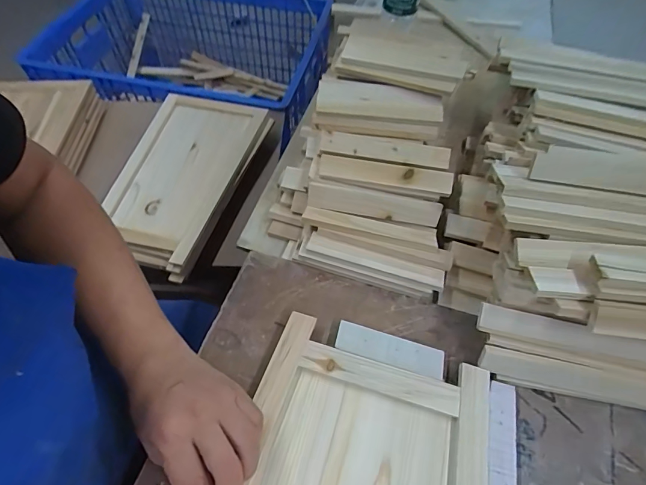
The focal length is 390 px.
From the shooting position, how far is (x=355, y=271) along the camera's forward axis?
44.5 centimetres

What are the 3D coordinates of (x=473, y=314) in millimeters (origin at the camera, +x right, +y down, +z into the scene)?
(169, 81, 437)

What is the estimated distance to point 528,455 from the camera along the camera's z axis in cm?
36.4

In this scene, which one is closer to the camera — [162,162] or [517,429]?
[517,429]

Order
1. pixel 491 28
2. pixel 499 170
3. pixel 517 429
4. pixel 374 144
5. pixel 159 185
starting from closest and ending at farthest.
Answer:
pixel 517 429
pixel 499 170
pixel 374 144
pixel 491 28
pixel 159 185

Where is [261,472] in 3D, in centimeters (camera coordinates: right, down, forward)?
(-5.3, 20.1, 34.0)

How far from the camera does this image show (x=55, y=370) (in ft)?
0.80

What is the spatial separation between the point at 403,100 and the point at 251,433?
0.42 metres

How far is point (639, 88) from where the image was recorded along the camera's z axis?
523mm

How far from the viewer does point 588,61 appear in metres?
0.56

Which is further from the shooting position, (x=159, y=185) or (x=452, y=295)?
(x=159, y=185)

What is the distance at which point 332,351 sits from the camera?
0.39m

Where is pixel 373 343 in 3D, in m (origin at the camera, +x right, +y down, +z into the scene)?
(0.052, 0.104, 0.399)

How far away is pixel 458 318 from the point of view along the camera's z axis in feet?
1.43

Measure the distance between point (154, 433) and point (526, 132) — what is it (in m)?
0.53

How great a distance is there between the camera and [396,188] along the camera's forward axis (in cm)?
46.2

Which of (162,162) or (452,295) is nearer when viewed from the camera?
(452,295)

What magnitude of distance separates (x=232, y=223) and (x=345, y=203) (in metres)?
0.45

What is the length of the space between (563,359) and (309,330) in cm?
24.8

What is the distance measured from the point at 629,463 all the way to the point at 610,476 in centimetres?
2.5

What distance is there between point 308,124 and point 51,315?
0.36 metres

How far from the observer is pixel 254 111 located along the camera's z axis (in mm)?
955

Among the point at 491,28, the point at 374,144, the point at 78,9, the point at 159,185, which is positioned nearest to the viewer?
the point at 374,144
